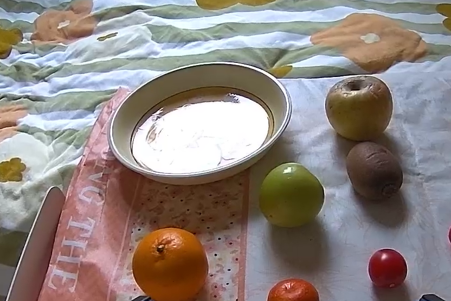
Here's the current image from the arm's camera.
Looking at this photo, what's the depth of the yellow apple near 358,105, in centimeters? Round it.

40 cm

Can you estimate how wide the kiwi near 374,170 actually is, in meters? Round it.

0.05 m

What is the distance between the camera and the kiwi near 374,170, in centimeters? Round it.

37 cm

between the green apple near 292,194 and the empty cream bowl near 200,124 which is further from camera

The empty cream bowl

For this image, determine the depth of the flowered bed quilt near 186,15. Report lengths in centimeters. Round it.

106 cm

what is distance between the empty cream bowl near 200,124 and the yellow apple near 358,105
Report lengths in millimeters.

181 mm

